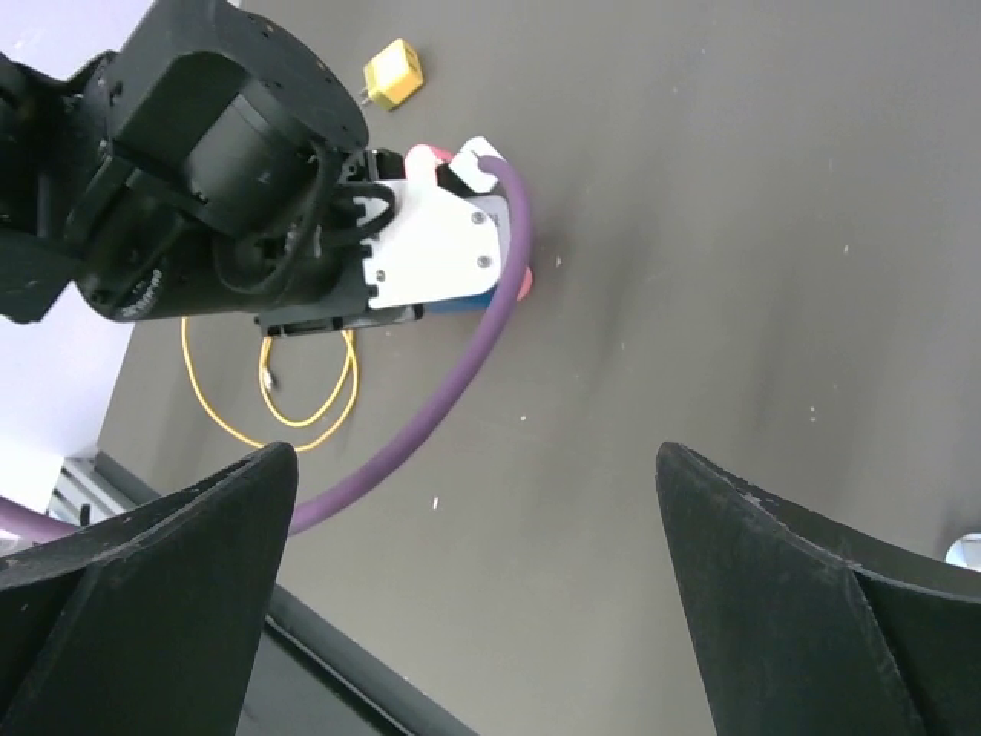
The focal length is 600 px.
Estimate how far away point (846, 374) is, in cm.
29.2
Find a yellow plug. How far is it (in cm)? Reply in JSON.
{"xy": [393, 75], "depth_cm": 50.9}
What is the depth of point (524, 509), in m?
0.379
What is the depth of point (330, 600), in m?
0.460
